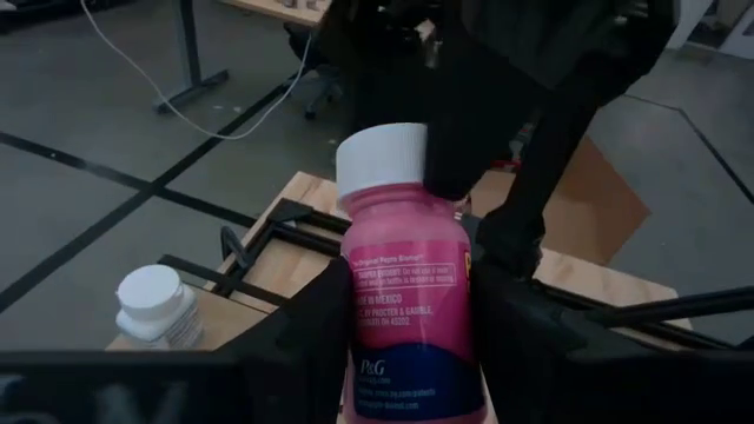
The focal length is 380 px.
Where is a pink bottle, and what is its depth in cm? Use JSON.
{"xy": [412, 376], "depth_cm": 8.4}
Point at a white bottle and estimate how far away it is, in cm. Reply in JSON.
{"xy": [158, 322], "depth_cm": 27.1}
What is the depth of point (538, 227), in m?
0.495
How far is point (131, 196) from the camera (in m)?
1.854
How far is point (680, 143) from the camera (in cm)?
351.8
